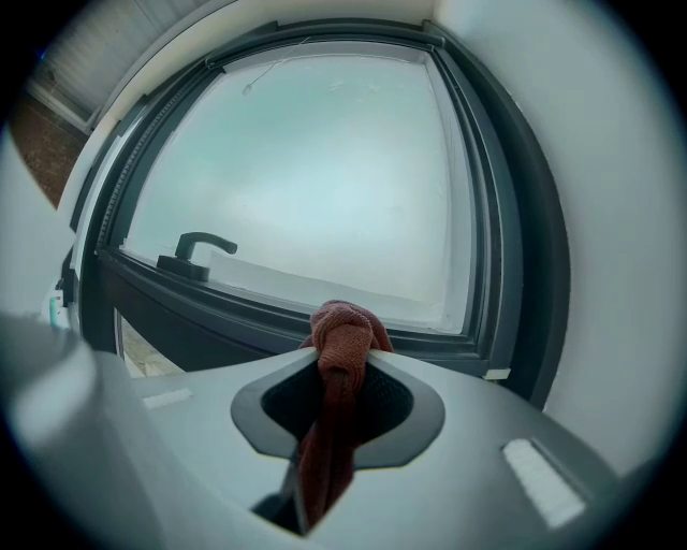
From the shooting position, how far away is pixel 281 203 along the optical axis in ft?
0.716

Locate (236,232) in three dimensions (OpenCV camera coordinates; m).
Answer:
(-0.161, -0.057, 0.216)

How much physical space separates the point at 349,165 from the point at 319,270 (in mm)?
165

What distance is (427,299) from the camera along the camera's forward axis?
0.197 m

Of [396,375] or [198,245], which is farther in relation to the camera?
[198,245]

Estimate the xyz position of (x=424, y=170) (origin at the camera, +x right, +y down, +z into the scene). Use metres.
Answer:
(0.129, -0.159, 0.219)

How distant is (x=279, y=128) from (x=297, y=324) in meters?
0.344

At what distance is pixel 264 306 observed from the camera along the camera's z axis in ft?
0.485

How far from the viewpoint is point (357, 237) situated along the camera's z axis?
21.0cm

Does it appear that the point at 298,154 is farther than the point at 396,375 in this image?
Yes

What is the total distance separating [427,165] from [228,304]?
0.334 m

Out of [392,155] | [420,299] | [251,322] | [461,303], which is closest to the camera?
[251,322]

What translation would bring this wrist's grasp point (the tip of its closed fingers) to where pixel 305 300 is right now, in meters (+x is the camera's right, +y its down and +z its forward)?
(-0.042, -0.015, 0.095)

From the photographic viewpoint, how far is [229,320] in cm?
12.3

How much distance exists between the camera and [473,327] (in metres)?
0.134

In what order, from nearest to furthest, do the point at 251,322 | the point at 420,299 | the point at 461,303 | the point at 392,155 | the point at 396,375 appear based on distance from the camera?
the point at 396,375 → the point at 251,322 → the point at 461,303 → the point at 420,299 → the point at 392,155

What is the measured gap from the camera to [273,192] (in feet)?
0.725

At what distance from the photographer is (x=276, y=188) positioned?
222 millimetres

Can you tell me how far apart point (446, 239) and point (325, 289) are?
0.180 m

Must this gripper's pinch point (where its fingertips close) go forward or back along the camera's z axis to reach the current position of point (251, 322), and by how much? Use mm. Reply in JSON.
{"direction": "forward", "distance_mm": 23}

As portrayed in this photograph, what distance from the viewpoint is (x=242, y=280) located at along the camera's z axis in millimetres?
207

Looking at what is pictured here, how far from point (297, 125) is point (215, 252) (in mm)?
271

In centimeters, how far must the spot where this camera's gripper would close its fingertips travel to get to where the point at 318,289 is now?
10.4

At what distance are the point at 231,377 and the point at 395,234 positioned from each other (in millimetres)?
216

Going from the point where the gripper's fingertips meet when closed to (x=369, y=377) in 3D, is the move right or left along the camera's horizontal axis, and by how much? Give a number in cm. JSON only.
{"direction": "right", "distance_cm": 2.1}

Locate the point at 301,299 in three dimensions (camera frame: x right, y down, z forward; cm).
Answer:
(-5.4, 3.7, 20.2)

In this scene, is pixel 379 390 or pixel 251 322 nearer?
pixel 379 390
